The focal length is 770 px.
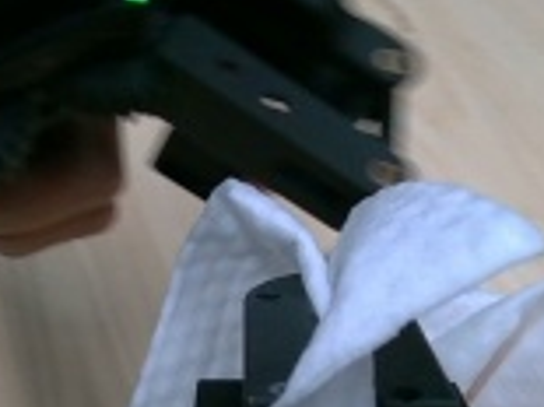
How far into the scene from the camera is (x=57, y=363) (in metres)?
0.237

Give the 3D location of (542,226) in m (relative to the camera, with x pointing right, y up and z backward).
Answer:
(0.103, -0.009, -0.296)

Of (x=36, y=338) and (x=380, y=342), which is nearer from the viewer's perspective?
(x=380, y=342)

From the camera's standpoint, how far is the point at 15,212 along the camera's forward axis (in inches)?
6.22

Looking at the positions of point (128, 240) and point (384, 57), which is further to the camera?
point (128, 240)

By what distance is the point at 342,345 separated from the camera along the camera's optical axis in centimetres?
7.7

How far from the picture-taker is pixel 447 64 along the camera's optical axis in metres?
0.367

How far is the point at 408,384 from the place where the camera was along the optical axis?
76 mm

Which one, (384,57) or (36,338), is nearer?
(384,57)

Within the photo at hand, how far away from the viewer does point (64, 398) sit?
228 millimetres

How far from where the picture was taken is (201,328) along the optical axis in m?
0.117

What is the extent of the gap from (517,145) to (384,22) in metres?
0.100

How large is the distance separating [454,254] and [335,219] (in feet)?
0.164

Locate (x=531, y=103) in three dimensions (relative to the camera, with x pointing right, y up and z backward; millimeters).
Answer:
(115, 44, -350)

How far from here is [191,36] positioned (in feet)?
0.410

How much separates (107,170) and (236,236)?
5.6 cm

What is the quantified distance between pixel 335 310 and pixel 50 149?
0.307 ft
